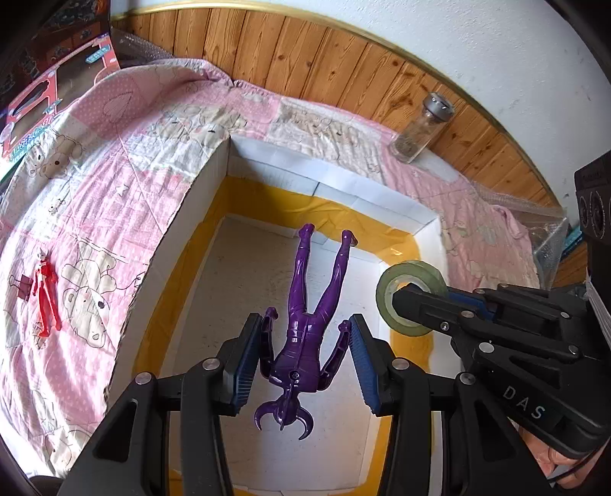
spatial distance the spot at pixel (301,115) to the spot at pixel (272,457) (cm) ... 58.2
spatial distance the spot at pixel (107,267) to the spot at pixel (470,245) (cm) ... 63.9
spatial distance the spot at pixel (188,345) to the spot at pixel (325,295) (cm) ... 16.0
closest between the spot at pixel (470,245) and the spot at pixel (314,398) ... spot at pixel (314,398)
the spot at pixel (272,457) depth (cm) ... 17.0
